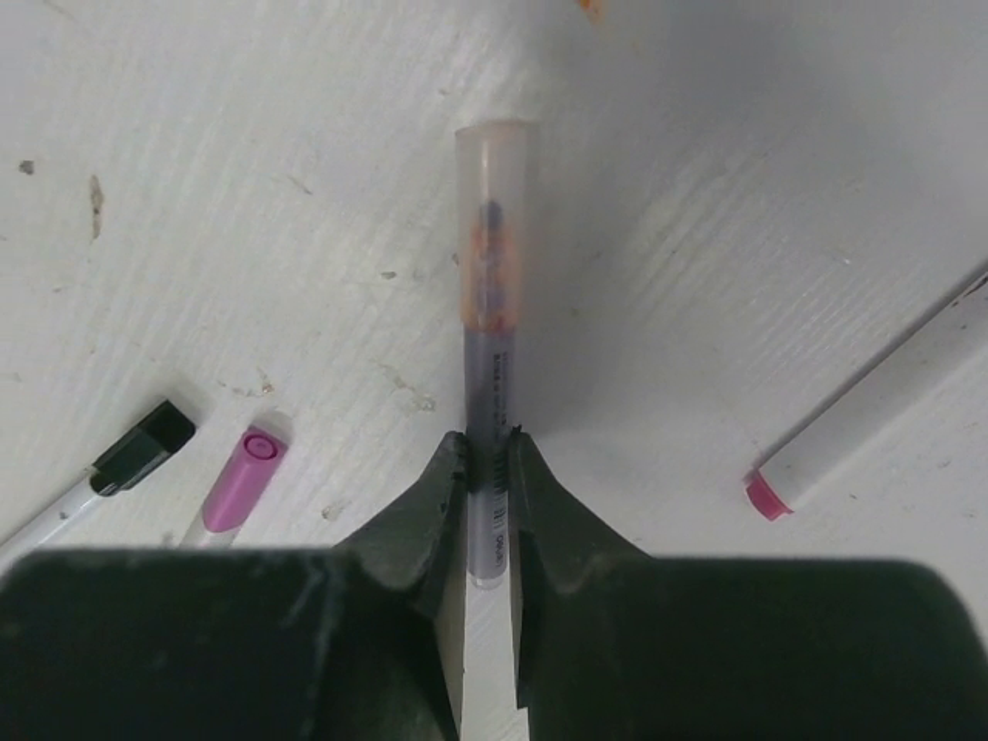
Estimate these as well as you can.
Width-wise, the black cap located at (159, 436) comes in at 1.1 centimeters.
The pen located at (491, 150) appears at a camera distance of 12.0 centimeters.
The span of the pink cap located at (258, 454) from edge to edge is 1.2 centimeters.
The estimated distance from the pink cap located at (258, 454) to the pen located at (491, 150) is 9.8 centimeters.
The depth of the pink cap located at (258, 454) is 15.8 centimeters.
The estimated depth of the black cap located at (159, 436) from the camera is 15.5 centimeters.
